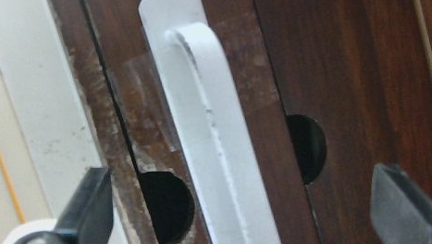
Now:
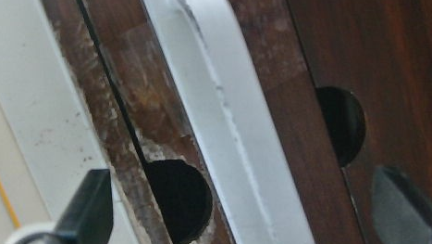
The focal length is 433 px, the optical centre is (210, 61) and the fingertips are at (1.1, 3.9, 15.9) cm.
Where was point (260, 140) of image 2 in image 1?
[240, 156]
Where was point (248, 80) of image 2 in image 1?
[233, 105]
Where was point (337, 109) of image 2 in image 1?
[302, 134]
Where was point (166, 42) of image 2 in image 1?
[163, 70]
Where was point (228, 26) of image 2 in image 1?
[219, 60]
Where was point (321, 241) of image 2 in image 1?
out of view
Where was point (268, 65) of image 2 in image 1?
[247, 94]
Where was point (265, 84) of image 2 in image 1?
[245, 110]
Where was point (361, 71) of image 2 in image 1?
[324, 103]
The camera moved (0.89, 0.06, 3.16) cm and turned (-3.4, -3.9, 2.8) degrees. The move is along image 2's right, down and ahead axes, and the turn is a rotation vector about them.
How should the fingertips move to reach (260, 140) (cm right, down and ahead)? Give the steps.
Same point in image 1: (240, 156)
Lens distortion: small
Without the rotation = (240, 156) rotated by (3.4, 3.9, -2.8) degrees = (273, 128)
Shift in x = 273 − 260 = 13 px
Pixels from centre = 273 − 210 = 63 px
Depth = (focal length × move right − pixels from centre × move ahead) ÷ shift = (433 × 0.89 − 63 × 3.16) ÷ 13 = (385.37 − 199.08) ÷ 13 = 186.29 ÷ 13 = 14.3 cm
Right of the camera = (x − centre x) × depth ÷ focal length = (260 − 210) × 14.3 ÷ 433 = 1.7 cm
Down from the camera = (y − centre y) × depth ÷ focal length = (140 − 61) × 14.3 ÷ 433 = 2.6 cm
From the fingertips = (right, down, depth) − fingertips = (1.7, 2.6, 14.3) − (1.1, 3.9, 15.9) = (0.6, -1.3, -1.6) cm
Between the fingers? maybe
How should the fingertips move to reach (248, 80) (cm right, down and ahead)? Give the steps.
Same point in image 1: (233, 105)
Lens distortion: small
Without the rotation = (233, 105) rotated by (3.4, 3.9, -2.8) degrees = (264, 77)
Shift in x = 264 − 248 = 16 px
Pixels from centre = 264 − 210 = 54 px
Depth = (focal length × move right − pixels from centre × move ahead) ÷ shift = (433 × 0.89 − 54 × 3.16) ÷ 16 = (385.37 − 170.64) ÷ 16 = 214.73 ÷ 16 = 13.4 cm
Right of the camera = (x − centre x) × depth ÷ focal length = (248 − 210) × 13.4 ÷ 433 = 1.2 cm
Down from the camera = (y − centre y) × depth ÷ focal length = (80 − 61) × 13.4 ÷ 433 = 0.6 cm
From the fingertips = (right, down, depth) − fingertips = (1.2, 0.6, 13.4) − (1.1, 3.9, 15.9) = (0.1, -3.3, -2.5) cm
Between the fingers? no
